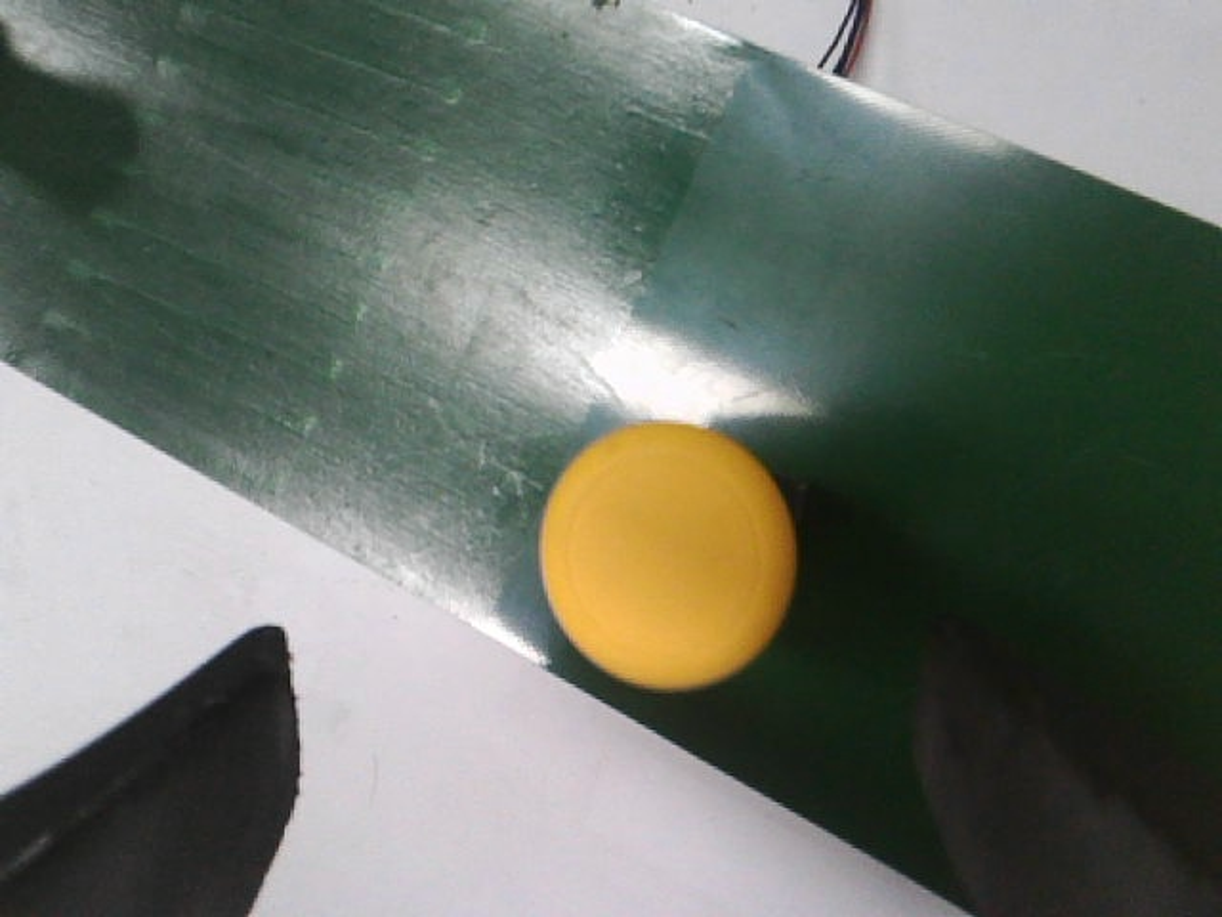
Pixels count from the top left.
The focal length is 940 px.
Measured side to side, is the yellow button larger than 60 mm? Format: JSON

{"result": false}

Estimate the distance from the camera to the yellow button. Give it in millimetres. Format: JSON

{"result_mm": 134}

